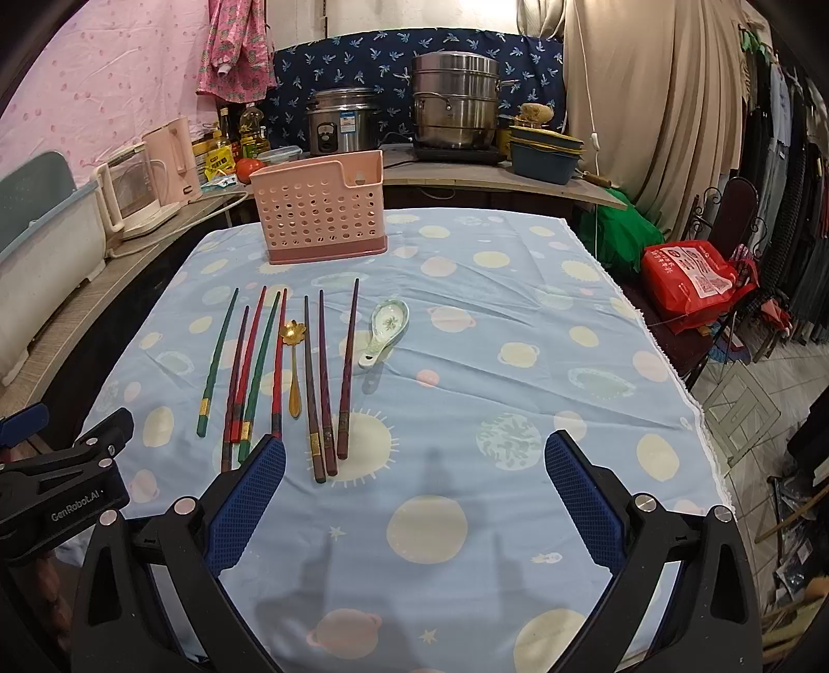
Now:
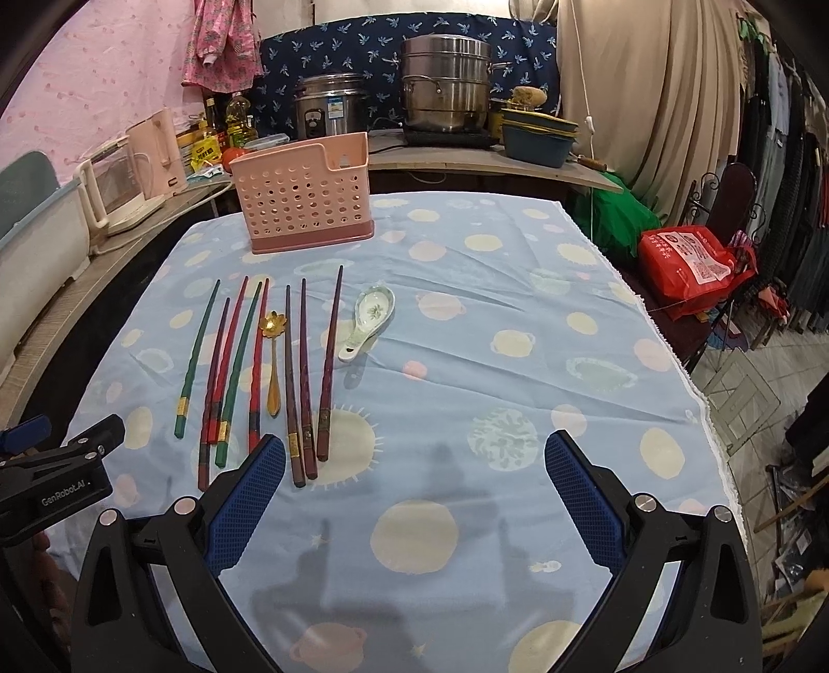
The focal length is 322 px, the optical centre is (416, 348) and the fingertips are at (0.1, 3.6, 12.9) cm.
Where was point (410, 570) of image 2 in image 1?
[423, 560]
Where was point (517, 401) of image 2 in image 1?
[523, 408]
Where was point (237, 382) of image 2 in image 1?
[259, 386]
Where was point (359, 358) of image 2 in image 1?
[376, 366]
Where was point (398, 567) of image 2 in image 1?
[411, 556]
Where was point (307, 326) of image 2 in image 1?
[326, 335]
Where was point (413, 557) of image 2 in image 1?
[426, 548]
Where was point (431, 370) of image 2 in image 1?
[443, 378]
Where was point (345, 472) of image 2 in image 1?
[364, 469]
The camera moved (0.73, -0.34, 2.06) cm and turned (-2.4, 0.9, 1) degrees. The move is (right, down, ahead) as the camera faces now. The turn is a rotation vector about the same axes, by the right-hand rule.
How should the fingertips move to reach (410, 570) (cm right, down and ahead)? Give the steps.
Match in image 1: (423, 560)
Lens distortion: too large to triangulate
Depth by eye ≈ 15.3 cm
Right of the camera ≈ -0.4 cm
Down from the camera ≈ 12.8 cm
Offset = (right, down, depth) - fingertips = (-0.4, 12.8, 15.3) - (0.1, 3.6, 12.9) = (-0.5, 9.2, 2.4) cm
Is that point where the fingertips would close? no
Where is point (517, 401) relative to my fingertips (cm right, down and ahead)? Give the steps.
Match in image 1: (523, 408)
Lens distortion: small
Corrected for the turn = (523, 408) rotated by (2.4, -0.9, -1) degrees = (518, 392)
Parallax in y = 392 - 401 = -9 px, too small to triangulate
Depth by eye ≈ 23.6 cm
Right of the camera ≈ 7.7 cm
Down from the camera ≈ 4.1 cm
Offset = (right, down, depth) - fingertips = (7.7, 4.1, 23.6) - (0.1, 3.6, 12.9) = (7.6, 0.5, 10.7) cm
Is that point where the fingertips would close? no
